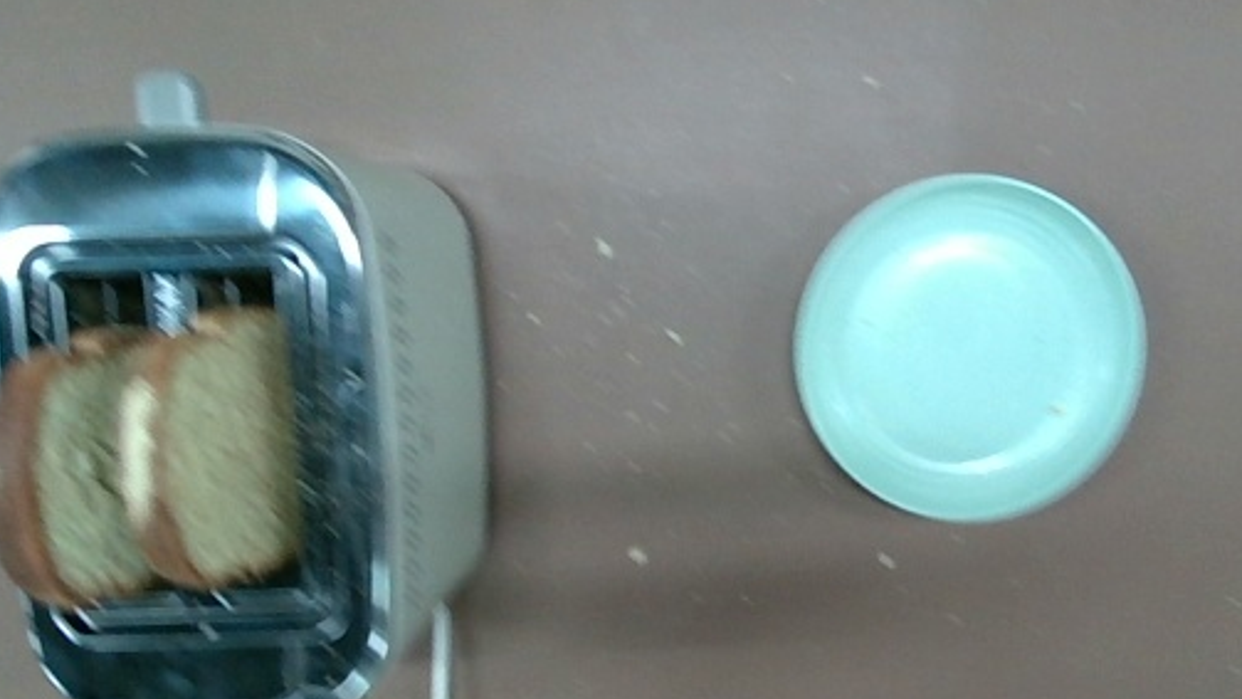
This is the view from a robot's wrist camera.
The slice at pixel <211, 487> less wide than 3.4 inches? (Y/N)
Y.

What's the camera's distance to the bread at pixel <55, 512>?
13.9 inches.

Depth estimate for the slice at pixel <211, 487>, please.
14.5 inches.

The length of the slice at pixel <211, 487> is what?
4.2 inches.

I'd like the distance from the camera to the toaster at pixel <149, 223>.
14.7 inches.

